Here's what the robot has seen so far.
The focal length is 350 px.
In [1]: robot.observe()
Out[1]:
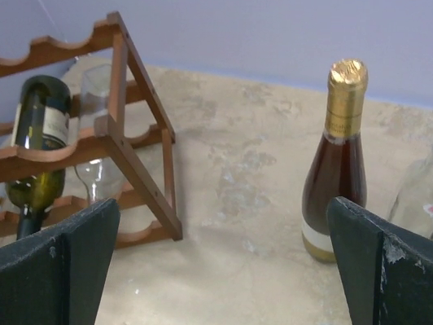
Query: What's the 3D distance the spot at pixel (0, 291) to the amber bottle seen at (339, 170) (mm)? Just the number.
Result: 307
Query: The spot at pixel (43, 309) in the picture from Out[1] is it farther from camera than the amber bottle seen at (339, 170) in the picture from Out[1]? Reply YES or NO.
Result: NO
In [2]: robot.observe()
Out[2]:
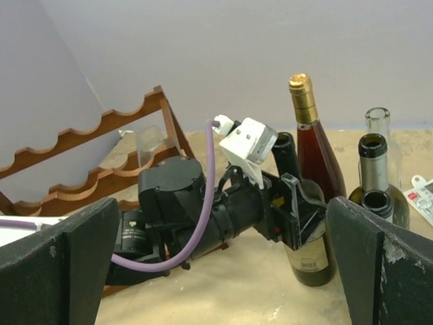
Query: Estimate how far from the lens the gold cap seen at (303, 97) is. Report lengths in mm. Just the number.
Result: 449
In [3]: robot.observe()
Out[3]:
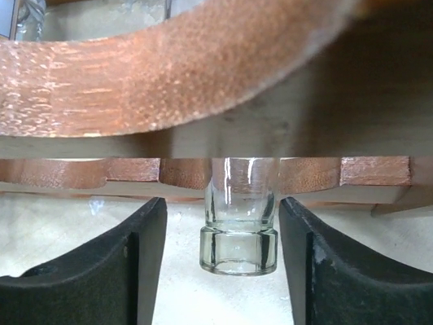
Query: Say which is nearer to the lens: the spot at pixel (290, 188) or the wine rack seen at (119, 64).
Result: wine rack seen at (119, 64)
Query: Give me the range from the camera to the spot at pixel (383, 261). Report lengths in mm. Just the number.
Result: 80
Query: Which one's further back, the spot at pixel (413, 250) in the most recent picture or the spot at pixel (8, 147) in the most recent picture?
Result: spot at pixel (413, 250) in the most recent picture
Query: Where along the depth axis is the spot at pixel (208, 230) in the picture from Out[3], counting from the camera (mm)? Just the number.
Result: 127
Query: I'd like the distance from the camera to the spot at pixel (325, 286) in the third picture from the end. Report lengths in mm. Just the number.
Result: 480
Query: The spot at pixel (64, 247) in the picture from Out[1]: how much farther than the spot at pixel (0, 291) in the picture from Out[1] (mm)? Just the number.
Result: 28
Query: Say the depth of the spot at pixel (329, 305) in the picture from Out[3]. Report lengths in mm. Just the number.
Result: 74
